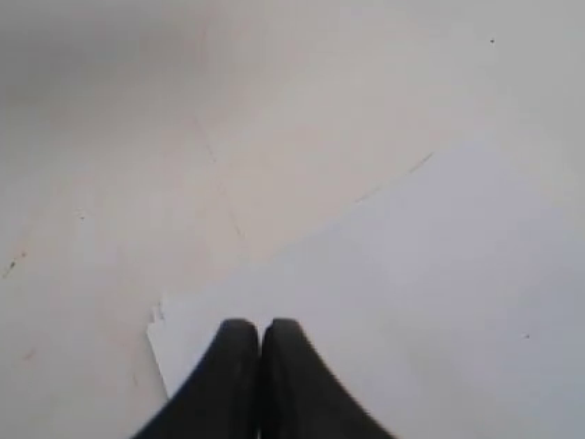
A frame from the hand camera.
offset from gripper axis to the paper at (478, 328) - Right 11.2 cm / down 9.6 cm
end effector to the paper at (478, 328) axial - 19.3 cm
